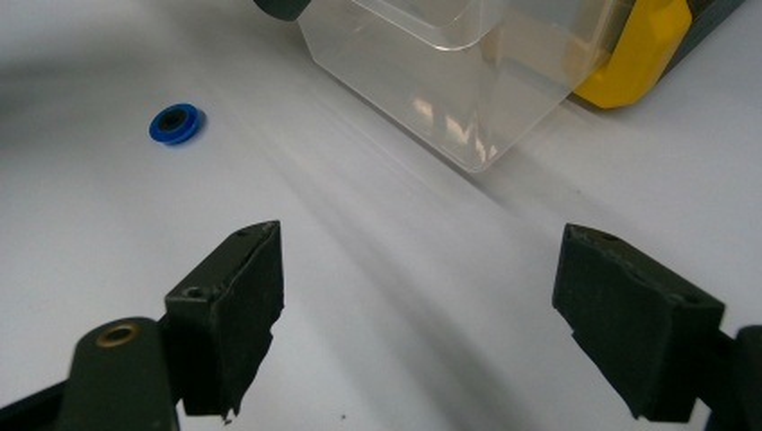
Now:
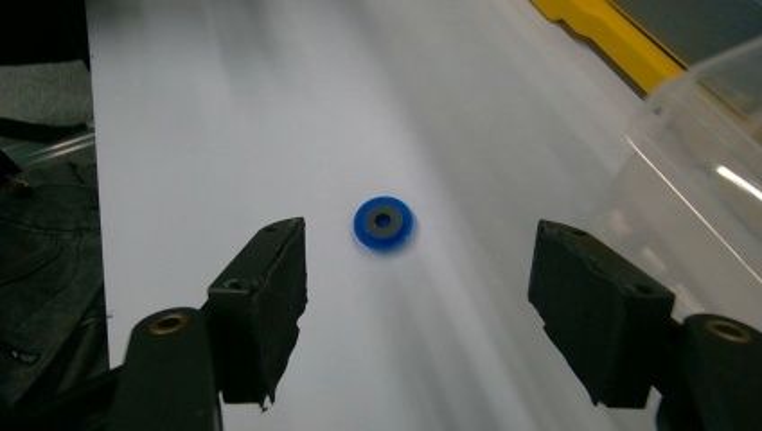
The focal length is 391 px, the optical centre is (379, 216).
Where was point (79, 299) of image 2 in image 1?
out of view
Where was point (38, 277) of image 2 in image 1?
out of view
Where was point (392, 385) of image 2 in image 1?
[193, 231]
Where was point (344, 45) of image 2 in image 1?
[137, 19]
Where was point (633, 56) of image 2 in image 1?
out of view
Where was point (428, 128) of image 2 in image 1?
[210, 53]
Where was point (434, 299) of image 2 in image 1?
[222, 162]
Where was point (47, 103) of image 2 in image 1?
out of view
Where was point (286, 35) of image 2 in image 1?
[86, 25]
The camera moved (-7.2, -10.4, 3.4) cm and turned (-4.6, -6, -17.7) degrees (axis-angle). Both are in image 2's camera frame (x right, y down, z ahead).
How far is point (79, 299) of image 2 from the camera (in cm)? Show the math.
In image 1: out of view, so can't triangulate
Estimated depth ~ 25.0 cm
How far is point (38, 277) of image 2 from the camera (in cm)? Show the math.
In image 1: out of view, so can't triangulate
Estimated depth ~ 24.9 cm
